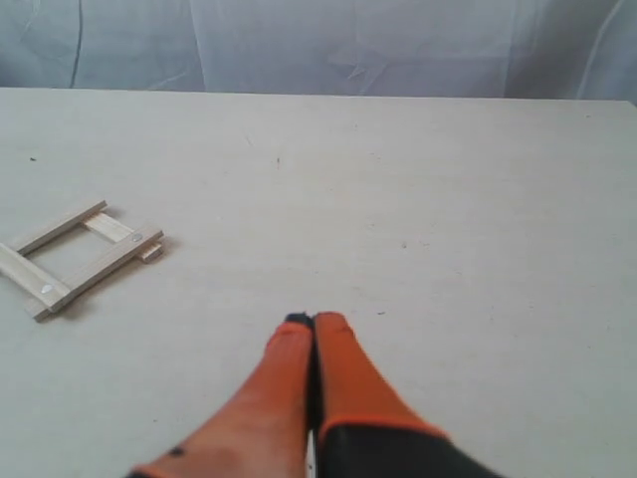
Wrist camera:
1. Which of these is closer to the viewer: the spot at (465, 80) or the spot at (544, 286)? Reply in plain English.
The spot at (544, 286), I think.
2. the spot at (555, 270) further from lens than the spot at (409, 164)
no
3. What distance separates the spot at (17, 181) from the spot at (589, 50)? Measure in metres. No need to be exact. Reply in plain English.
Straight line: 0.76 m.
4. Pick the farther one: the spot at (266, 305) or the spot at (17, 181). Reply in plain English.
The spot at (17, 181) lies farther out.
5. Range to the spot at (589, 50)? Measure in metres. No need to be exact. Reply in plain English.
About 0.71 m.
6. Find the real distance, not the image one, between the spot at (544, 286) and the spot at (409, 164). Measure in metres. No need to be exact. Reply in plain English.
0.20 m
